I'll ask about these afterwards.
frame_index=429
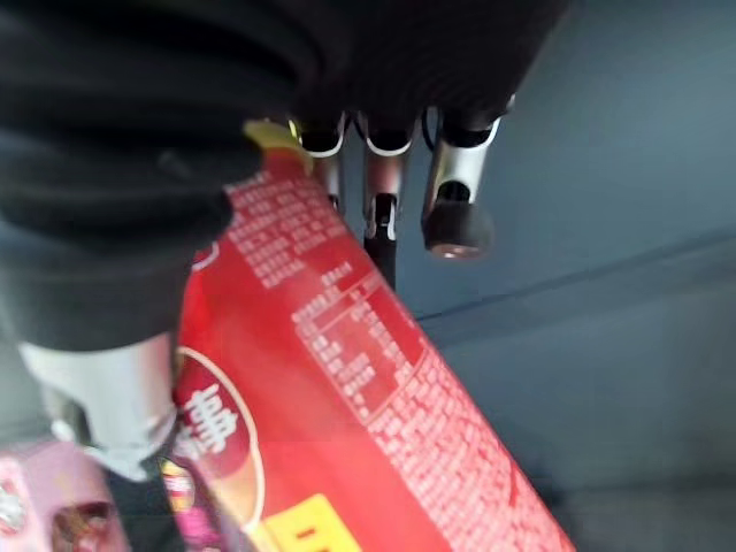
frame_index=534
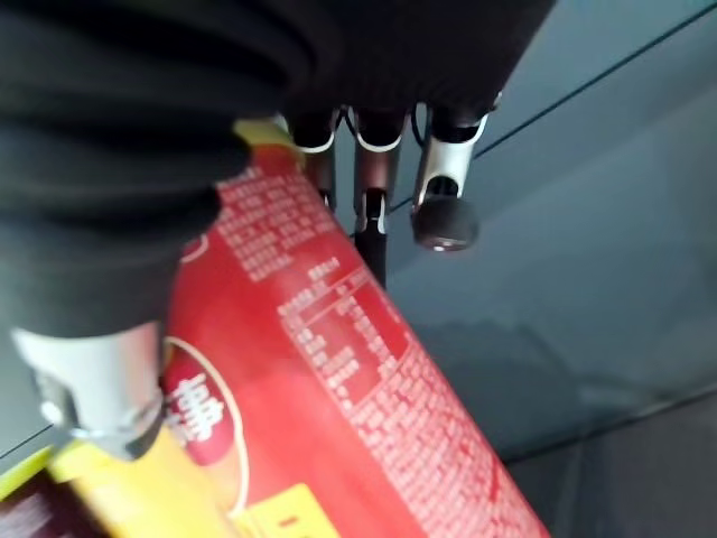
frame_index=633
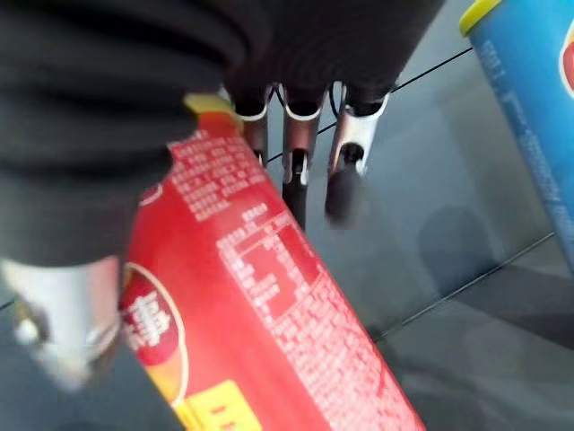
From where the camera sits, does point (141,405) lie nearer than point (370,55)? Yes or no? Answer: No.
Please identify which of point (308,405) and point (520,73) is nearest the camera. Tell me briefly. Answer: Looks like point (308,405).
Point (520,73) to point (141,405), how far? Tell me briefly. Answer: I get 43.1 cm.
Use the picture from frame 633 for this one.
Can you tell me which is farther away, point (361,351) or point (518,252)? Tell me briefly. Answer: Point (518,252), it's more distant.
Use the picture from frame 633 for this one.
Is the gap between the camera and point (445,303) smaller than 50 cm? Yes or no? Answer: Yes.
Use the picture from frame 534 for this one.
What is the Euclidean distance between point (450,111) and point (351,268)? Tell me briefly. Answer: Straight line: 5.3 cm.
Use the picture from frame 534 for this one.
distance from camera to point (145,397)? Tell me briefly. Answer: I'd say 7.4 cm.
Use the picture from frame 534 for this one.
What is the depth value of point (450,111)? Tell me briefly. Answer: Depth: 10.1 cm.
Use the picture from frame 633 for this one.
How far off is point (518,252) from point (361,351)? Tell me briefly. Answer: approx 38.5 cm
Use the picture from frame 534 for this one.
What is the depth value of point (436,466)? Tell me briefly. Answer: It's about 8.9 cm away.
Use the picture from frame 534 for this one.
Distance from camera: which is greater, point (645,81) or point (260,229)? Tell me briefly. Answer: Farther: point (645,81)
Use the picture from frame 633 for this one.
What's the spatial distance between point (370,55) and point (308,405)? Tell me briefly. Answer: 9.3 cm or so.
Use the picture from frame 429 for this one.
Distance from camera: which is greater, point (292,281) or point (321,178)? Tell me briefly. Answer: Point (321,178) is the more distant one.
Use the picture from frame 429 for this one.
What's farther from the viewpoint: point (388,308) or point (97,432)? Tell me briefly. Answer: Probably point (388,308).
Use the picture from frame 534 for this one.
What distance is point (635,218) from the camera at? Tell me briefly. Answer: I'd estimate 26.2 cm.
